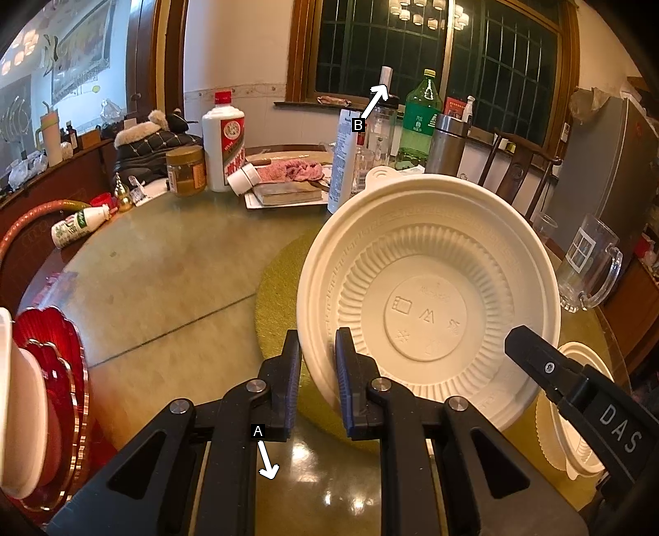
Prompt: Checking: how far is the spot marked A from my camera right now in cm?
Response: Roughly 14.1 cm

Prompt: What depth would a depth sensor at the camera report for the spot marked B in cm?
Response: Roughly 116.2 cm

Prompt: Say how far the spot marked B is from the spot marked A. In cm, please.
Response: Roughly 164.6 cm

